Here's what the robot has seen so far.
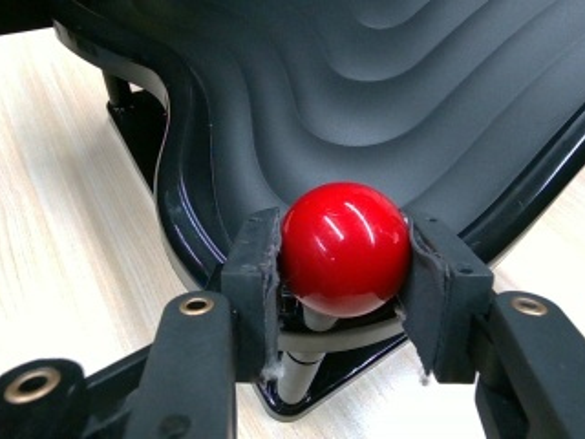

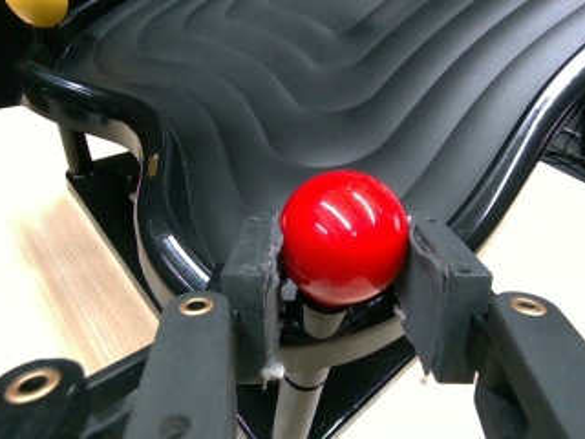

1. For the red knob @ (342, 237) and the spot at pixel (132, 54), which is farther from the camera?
the spot at pixel (132, 54)
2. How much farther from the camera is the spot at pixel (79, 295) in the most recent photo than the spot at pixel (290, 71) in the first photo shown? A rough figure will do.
7 cm
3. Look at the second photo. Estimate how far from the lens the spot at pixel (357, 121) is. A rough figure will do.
16 cm
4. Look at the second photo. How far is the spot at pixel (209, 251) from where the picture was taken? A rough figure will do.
13 cm
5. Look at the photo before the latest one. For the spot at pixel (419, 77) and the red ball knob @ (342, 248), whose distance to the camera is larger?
the spot at pixel (419, 77)
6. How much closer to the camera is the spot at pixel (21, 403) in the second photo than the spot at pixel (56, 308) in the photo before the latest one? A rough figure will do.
18 cm
